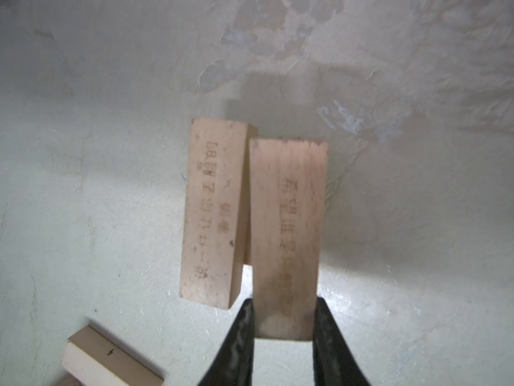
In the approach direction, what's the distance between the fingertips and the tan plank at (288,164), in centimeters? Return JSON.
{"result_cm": 1.2}

